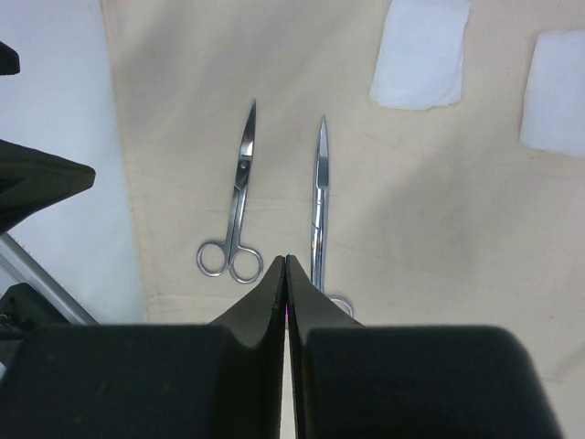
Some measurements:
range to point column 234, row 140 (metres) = 0.26
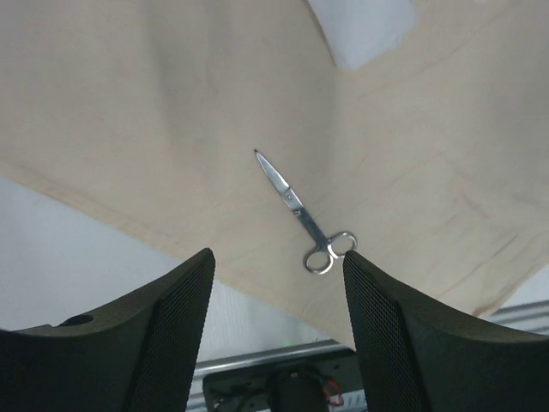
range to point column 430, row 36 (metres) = 0.23
